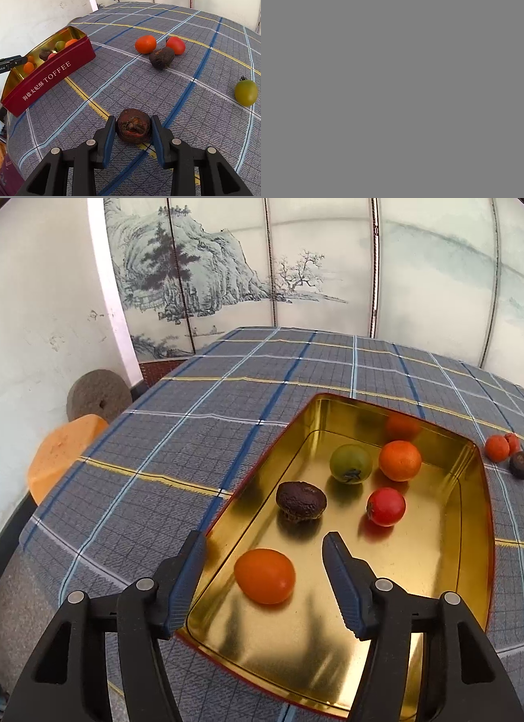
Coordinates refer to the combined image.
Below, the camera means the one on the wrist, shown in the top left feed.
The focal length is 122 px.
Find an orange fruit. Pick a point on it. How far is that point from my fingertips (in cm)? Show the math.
Where the fingertips would meet: pixel (134, 121), depth ≈ 12.9 cm
Orange fruit: pixel (145, 44), depth ≈ 18.9 cm
Forward = object depth - fingertip depth = 18.9 - 12.9 = 6.0 cm
Right of the fingertips ≈ 1.9 cm
Down from the fingertips ≈ -10.8 cm
Straight-line distance = √(forward² + right² + down²) = √(6.0² + 1.9² + (-10.8)²) = 12.5 cm
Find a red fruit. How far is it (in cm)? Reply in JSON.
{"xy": [175, 45], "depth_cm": 18.0}
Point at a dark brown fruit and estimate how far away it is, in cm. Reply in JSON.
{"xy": [134, 125], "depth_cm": 10.7}
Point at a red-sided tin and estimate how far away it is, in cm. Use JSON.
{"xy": [55, 76], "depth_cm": 19.0}
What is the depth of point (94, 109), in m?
0.15
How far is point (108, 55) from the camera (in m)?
0.23
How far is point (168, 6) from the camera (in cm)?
45.0
